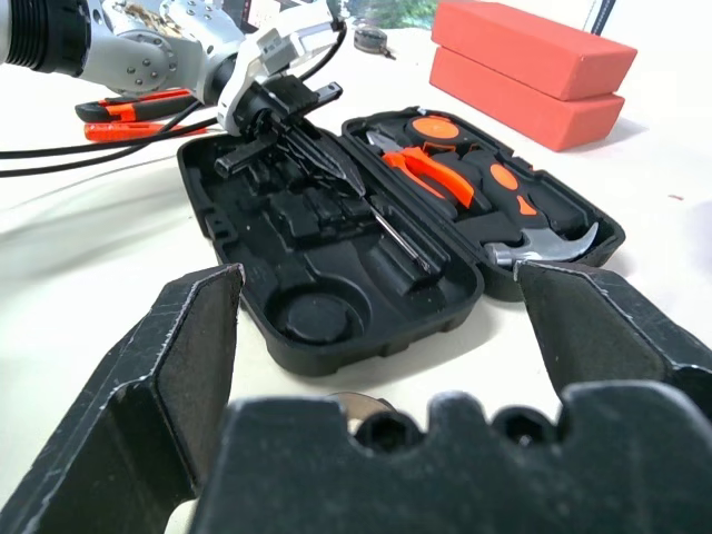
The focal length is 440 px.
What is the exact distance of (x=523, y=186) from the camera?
1.205 feet

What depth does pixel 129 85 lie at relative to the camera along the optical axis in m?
0.291

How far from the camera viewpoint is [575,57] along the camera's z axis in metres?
0.453

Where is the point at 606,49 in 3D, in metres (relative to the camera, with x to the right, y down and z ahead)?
(0.284, -0.243, 0.481)

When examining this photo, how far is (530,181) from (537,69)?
0.630 feet

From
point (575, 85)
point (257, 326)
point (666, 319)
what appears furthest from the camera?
point (575, 85)

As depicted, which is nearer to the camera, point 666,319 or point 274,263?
point 666,319

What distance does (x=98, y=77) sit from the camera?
0.278 metres

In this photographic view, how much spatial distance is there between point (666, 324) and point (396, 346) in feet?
0.587

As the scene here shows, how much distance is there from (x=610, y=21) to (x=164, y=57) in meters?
0.705

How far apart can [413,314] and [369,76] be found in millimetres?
484

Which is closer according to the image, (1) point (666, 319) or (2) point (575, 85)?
(1) point (666, 319)

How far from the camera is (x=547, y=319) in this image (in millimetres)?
88

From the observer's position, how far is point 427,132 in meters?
0.403

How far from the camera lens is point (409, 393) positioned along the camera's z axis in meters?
0.233

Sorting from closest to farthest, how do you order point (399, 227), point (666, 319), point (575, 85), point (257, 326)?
1. point (666, 319)
2. point (257, 326)
3. point (399, 227)
4. point (575, 85)

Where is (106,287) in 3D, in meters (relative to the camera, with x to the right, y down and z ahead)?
(-0.149, 0.013, 0.260)

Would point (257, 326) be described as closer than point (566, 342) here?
No

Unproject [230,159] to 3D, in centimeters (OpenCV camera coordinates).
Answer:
(-8.8, -7.7, 31.3)

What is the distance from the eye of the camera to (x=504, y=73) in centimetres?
52.3

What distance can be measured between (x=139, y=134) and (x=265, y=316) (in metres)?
0.262

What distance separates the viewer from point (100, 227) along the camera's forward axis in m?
0.300

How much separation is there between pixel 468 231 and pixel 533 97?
0.297 metres
